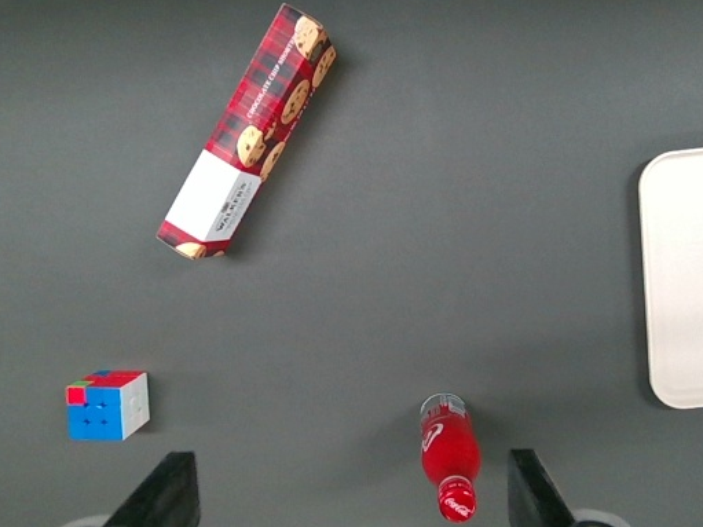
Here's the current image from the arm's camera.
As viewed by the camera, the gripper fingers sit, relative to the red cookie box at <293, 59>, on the right.
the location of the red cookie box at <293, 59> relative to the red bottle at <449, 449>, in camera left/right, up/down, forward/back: 135 mm to the left, 340 mm up and 18 mm back
